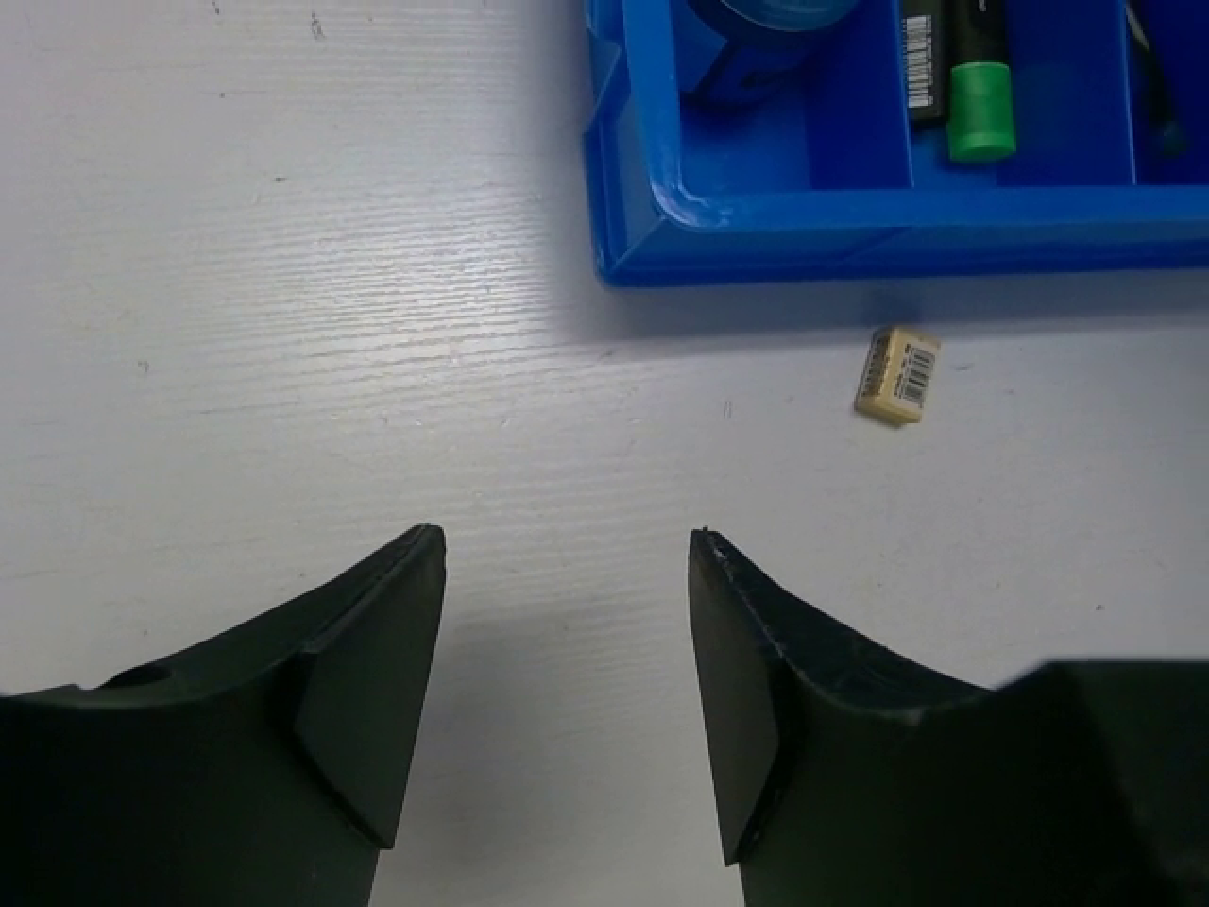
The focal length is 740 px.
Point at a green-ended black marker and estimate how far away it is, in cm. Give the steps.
Location: (979, 114)
Edges: (951, 82), (1011, 82)
Apparent span = 1011 - 951 = 60 px
Physical span ~ 2.3 cm
Depth = focal length * physical span / apparent span = 740 * 2.3 / 60 = 28.4 cm
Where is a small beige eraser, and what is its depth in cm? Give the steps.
Location: (900, 363)
Edges: (886, 420), (910, 329)
Apparent span = sqrt((910 - 886)**2 + (420 - 329)**2) = 94 px
Physical span ~ 3.5 cm
Depth = focal length * physical span / apparent span = 740 * 3.5 / 94 = 27.6 cm
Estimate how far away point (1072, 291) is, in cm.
30.9
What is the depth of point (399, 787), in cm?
11.9
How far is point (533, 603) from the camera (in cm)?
26.0
